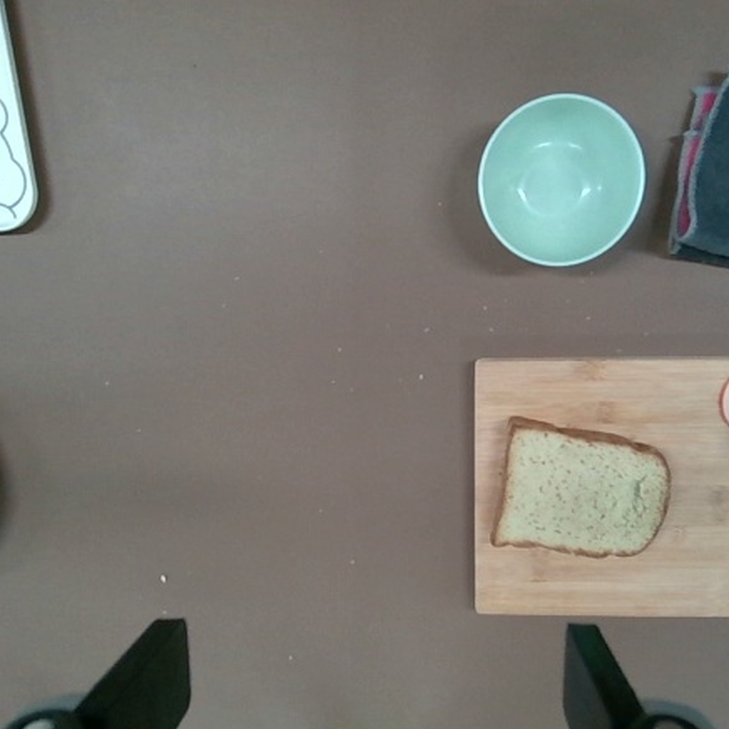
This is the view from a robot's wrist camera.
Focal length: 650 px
The separation between the fingertips and the wooden cutting board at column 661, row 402 measures 435 mm.
